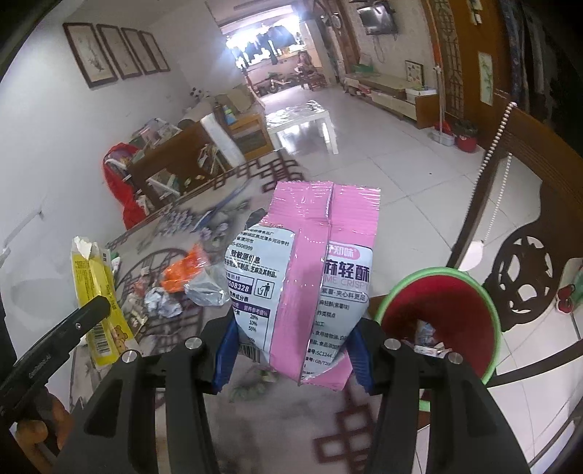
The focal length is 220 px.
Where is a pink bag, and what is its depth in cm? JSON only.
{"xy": [300, 265], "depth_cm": 9.7}
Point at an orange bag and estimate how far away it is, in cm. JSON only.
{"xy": [181, 272], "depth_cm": 37.1}
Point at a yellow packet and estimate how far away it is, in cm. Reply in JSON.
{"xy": [110, 338], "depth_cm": 13.5}
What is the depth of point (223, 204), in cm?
54.4
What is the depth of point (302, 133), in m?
2.36
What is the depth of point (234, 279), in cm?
10.0
